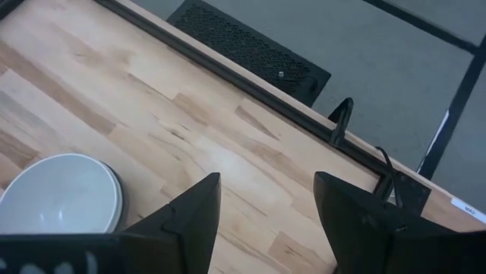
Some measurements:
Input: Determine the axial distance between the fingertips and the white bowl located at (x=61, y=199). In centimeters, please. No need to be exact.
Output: 21 centimeters
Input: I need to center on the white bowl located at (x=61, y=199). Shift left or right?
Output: left
